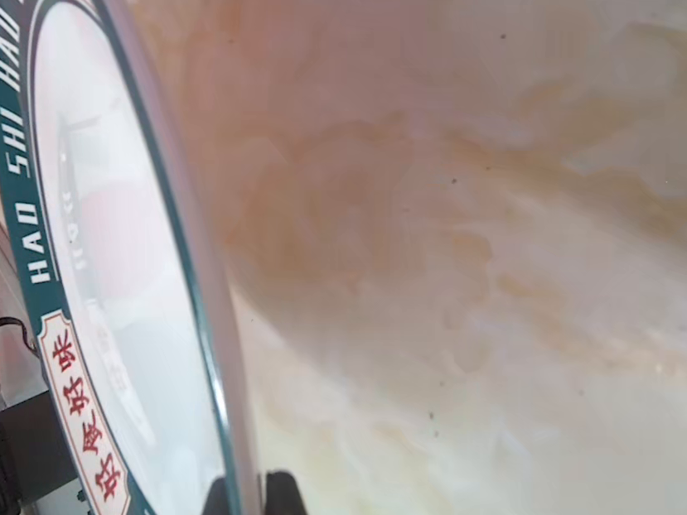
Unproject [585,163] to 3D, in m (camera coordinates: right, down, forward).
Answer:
(0.049, -0.019, 0.125)

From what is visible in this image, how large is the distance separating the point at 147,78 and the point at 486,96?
9.0 cm

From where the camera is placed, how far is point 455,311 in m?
0.158

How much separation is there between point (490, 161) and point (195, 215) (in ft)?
0.299

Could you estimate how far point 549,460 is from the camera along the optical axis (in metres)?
0.153

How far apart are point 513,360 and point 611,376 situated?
0.072 feet

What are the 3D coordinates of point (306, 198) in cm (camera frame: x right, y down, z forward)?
(-1.3, -1.9, 18.5)

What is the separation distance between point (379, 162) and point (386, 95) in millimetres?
18

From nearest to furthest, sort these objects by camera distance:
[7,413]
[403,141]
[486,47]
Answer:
1. [486,47]
2. [403,141]
3. [7,413]

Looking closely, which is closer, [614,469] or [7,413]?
[614,469]

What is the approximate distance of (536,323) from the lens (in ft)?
0.470

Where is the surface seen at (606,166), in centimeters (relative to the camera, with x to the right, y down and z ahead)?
(5.2, -1.8, 12.2)

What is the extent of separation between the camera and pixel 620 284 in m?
0.128

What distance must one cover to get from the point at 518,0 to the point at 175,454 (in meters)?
0.137

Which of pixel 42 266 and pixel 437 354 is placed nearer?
pixel 437 354

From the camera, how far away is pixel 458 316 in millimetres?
158

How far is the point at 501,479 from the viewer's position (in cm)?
16.4

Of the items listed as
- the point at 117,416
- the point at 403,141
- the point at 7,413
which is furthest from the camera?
the point at 7,413

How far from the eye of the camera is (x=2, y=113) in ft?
0.564

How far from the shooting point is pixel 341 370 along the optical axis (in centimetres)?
19.7

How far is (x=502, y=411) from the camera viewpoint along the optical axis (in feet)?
0.515

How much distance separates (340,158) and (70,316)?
111mm

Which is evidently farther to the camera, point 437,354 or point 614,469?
point 437,354
